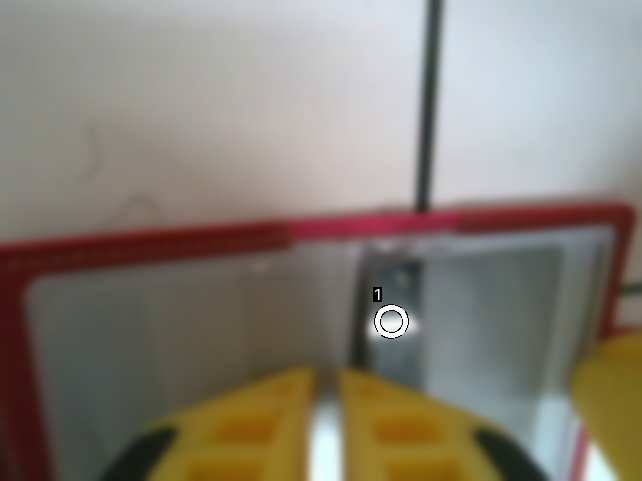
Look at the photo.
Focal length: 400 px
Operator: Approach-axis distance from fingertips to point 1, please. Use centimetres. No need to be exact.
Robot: 1
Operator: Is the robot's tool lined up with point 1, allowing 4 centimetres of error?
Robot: yes
